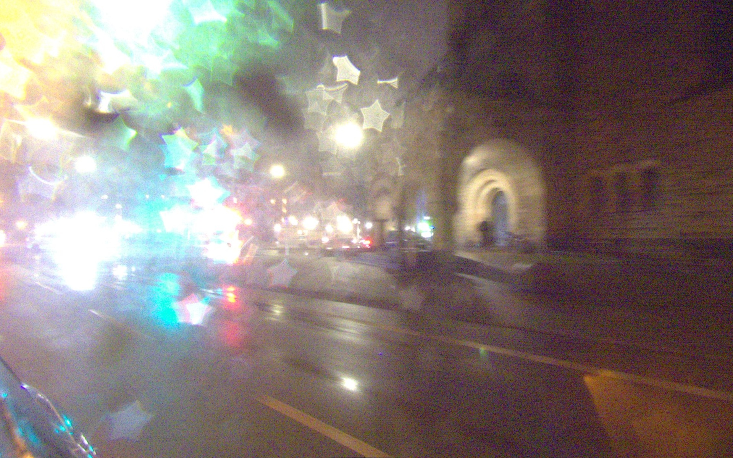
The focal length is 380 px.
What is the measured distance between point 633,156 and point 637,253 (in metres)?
3.67

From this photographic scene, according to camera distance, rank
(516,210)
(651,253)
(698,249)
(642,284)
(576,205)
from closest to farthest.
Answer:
(642,284)
(698,249)
(651,253)
(576,205)
(516,210)

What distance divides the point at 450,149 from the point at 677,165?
7.86 m

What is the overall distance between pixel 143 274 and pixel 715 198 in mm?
20517

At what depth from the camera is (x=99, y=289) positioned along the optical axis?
33.6 ft

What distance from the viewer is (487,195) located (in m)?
20.6

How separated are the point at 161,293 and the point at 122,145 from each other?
5512cm

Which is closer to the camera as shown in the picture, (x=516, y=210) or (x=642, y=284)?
(x=642, y=284)

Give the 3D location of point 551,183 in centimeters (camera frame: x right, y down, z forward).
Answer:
(829, -187, 1657)

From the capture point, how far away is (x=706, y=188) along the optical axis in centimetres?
1266

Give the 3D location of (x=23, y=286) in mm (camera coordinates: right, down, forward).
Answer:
(-9862, 1673, 11123)

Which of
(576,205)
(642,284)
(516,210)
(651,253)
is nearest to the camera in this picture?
(642,284)

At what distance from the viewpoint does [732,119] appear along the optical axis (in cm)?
1207

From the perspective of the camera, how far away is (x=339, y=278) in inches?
469

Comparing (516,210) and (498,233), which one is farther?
(498,233)

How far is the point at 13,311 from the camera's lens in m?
7.39

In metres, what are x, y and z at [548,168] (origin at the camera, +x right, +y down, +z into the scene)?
(8.14, -2.53, 16.56)

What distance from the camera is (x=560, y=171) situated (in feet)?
55.0

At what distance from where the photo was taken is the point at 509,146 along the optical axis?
16.6 meters

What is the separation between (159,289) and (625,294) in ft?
38.1

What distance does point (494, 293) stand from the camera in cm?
879

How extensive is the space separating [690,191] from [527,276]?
8957mm

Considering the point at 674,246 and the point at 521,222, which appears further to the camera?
the point at 521,222
